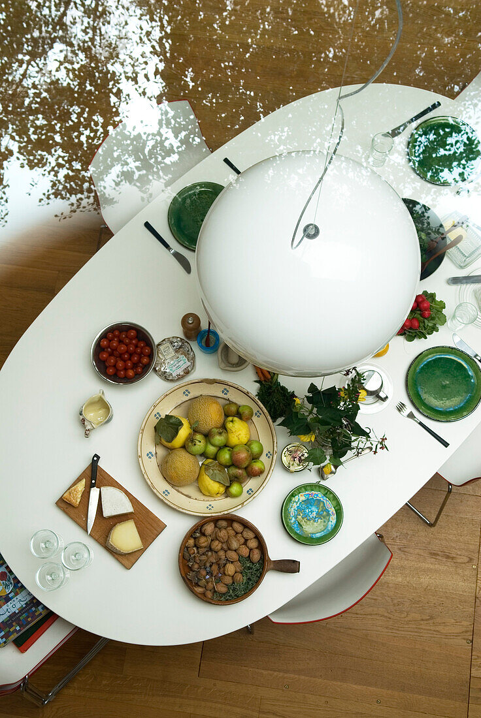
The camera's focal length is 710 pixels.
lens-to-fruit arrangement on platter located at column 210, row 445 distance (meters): 2.25
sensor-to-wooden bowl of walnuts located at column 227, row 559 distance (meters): 2.23
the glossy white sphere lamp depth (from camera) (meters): 1.47
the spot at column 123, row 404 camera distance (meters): 2.39
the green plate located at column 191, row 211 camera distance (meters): 2.48
